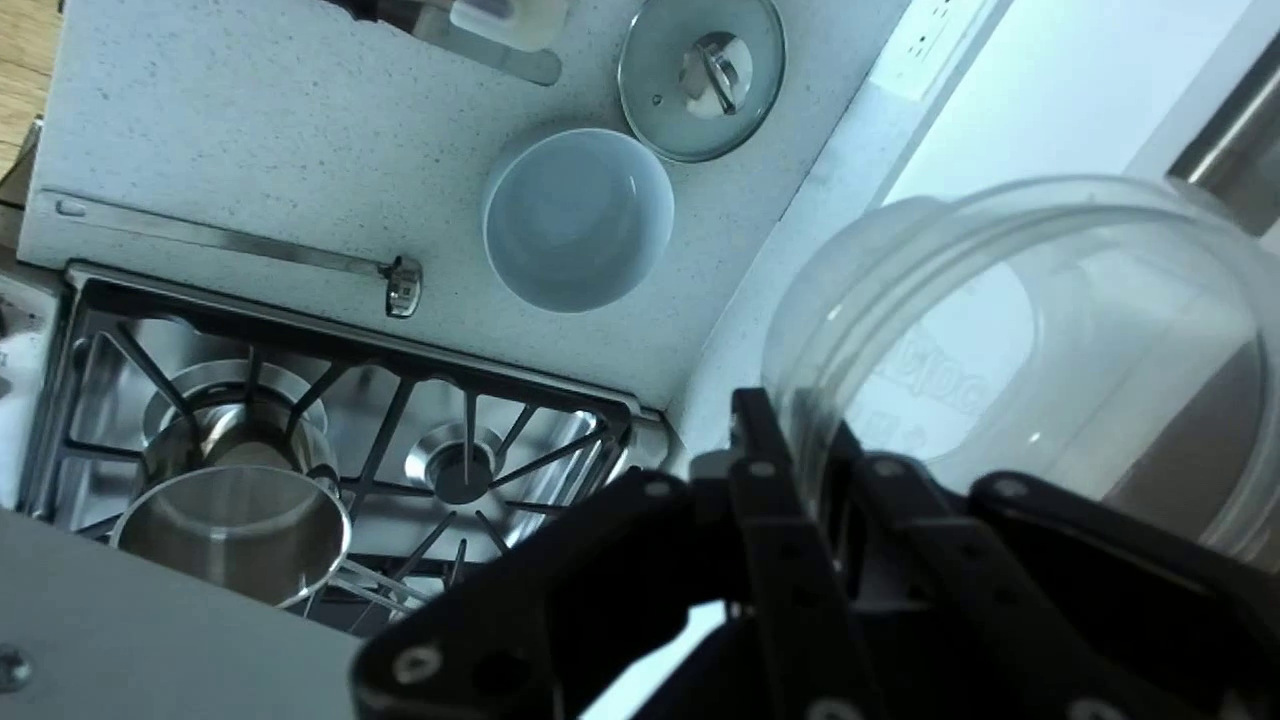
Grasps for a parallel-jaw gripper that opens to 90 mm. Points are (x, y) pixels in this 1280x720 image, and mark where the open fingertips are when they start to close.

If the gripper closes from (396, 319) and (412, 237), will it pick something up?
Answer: Yes

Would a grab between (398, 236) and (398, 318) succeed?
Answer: Yes

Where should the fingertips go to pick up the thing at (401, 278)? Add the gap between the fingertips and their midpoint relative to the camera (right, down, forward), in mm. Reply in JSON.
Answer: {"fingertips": [[374, 276], [425, 282]], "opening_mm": 46, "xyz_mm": [-226, -76, 674]}

